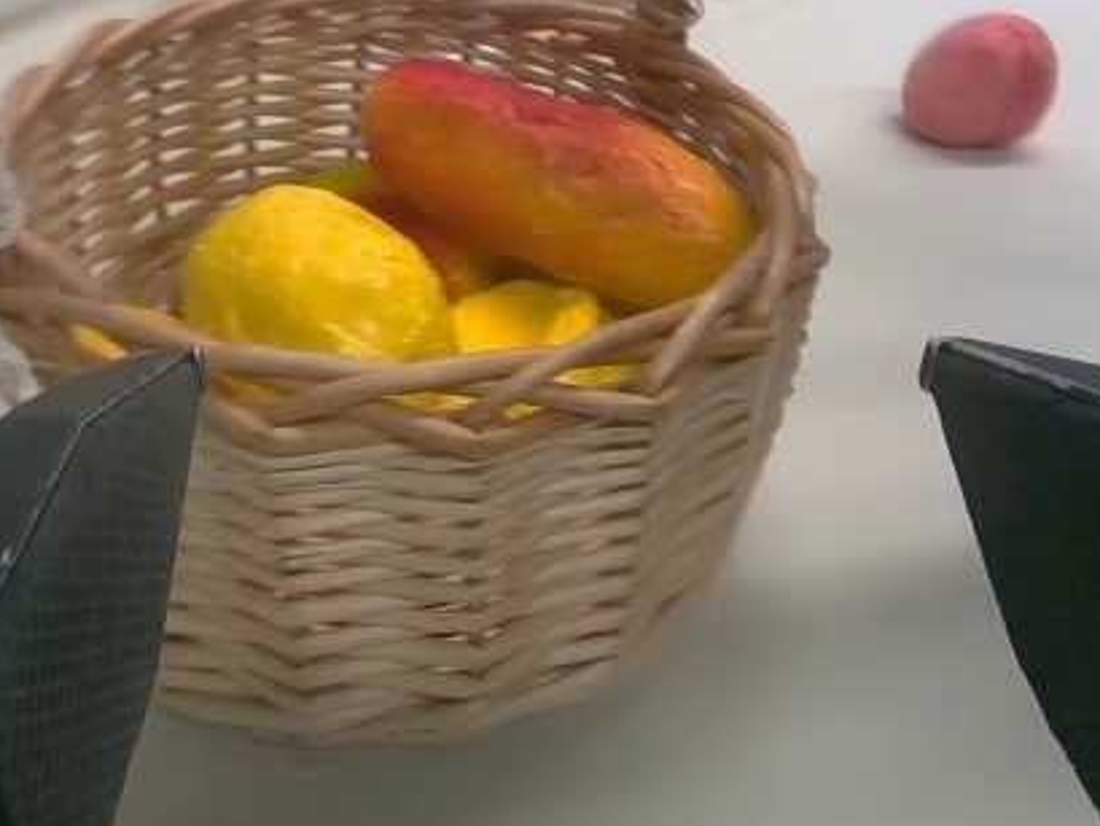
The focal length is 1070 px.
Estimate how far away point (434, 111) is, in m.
0.29
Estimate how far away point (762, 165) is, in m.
0.26
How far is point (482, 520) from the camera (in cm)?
19.3
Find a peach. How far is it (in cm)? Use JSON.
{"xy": [983, 82], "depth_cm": 46.5}
